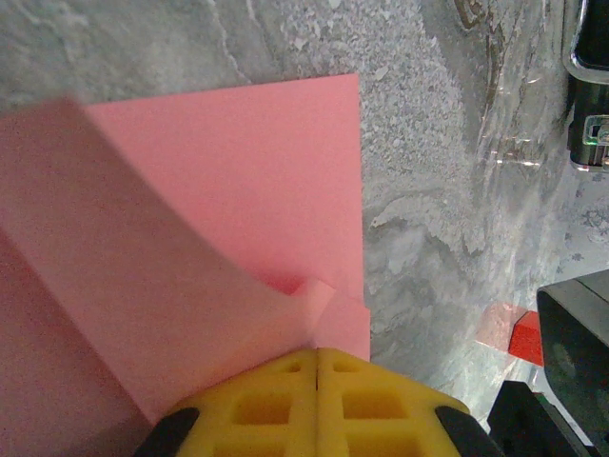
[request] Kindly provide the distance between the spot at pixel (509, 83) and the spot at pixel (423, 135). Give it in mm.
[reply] 86 mm
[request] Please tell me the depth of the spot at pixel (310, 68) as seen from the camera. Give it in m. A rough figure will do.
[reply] 0.07 m
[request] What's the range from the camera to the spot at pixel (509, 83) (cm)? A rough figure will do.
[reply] 17 cm
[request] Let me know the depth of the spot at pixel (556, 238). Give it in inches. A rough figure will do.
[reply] 16 in
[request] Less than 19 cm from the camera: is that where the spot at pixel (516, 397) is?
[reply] yes
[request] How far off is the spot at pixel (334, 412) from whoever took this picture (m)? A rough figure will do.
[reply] 0.06 m
